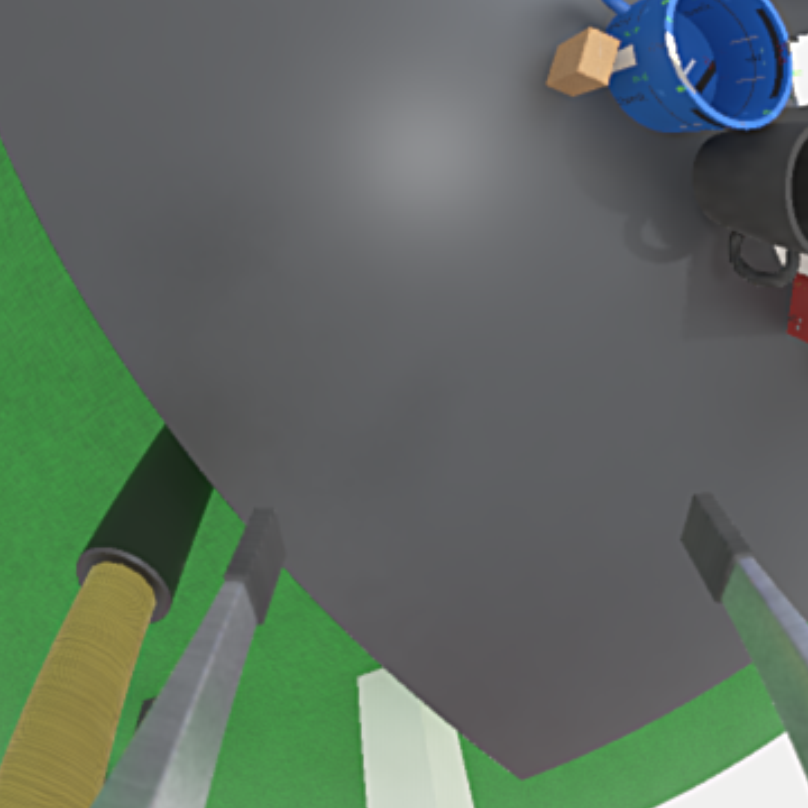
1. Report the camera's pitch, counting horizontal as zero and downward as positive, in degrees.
About 65°.
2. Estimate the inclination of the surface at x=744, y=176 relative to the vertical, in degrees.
About 2°.
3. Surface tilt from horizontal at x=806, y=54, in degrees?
About 0°.
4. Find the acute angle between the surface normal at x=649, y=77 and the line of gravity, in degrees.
About 90°.
